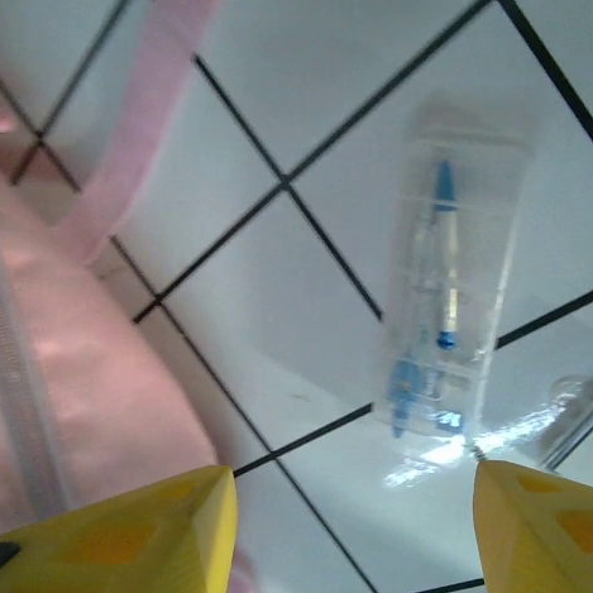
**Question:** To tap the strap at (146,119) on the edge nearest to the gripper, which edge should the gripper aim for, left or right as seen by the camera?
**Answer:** right

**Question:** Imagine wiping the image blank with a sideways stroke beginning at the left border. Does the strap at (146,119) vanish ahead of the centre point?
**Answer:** yes

